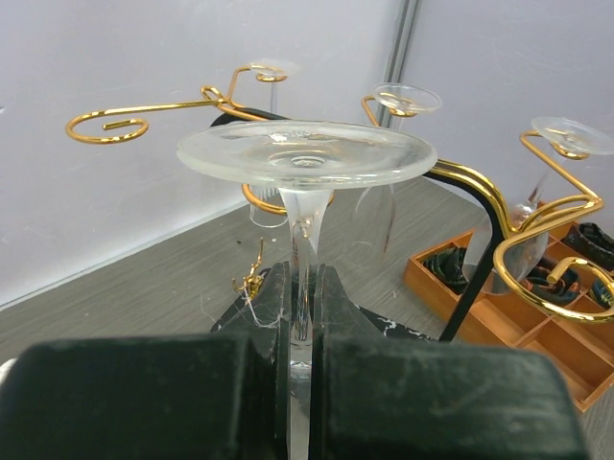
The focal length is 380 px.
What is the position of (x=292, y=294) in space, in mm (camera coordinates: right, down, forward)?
(-4, 19, 113)

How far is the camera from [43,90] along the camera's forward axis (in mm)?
410

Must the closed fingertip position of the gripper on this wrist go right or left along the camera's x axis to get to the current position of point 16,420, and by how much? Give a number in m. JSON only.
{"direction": "left", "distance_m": 0.021}

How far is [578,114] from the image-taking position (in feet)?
2.034

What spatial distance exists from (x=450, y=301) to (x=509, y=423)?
506mm

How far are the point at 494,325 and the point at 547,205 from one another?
30.6cm

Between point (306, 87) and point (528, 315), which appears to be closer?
point (528, 315)

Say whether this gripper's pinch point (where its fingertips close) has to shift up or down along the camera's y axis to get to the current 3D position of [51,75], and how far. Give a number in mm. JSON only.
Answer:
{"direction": "up", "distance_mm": 189}

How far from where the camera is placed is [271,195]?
71.0 cm

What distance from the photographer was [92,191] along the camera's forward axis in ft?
1.656

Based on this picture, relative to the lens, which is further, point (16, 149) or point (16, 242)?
point (16, 242)

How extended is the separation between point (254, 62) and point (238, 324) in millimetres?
572

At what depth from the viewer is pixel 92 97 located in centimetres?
44.7

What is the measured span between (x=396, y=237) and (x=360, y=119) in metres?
0.327

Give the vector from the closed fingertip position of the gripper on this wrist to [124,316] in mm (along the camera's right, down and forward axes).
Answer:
(-232, 92, 330)

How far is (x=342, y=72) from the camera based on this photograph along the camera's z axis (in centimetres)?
72.7

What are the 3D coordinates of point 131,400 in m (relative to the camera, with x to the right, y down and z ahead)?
(-0.014, 0.014, 0.031)

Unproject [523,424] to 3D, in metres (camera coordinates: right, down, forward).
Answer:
(0.017, 0.016, 0.030)

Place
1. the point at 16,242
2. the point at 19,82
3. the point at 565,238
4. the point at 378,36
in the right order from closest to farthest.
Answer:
1. the point at 19,82
2. the point at 16,242
3. the point at 565,238
4. the point at 378,36

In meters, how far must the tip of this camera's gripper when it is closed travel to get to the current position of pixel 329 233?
0.499

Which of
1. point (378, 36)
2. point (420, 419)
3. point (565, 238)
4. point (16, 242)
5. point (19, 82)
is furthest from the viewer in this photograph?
point (378, 36)

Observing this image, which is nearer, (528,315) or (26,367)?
(26,367)

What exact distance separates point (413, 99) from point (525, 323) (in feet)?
1.149

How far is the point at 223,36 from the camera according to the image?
523 mm

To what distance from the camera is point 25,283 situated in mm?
499

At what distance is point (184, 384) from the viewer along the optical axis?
0.104 feet

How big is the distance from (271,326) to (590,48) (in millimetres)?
733
